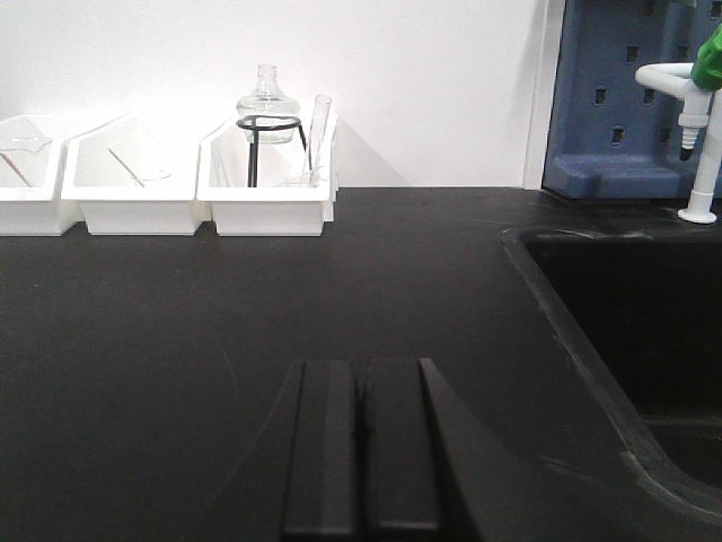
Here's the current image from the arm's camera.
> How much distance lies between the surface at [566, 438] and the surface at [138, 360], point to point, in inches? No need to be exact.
About 12 in.
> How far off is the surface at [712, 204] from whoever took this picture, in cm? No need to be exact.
About 76 cm.
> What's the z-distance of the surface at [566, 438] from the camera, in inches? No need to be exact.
About 14 in.
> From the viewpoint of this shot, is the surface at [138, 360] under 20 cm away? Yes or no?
No.
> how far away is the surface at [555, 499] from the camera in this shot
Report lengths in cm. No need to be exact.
About 7 cm.
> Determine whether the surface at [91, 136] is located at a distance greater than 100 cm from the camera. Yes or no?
No.
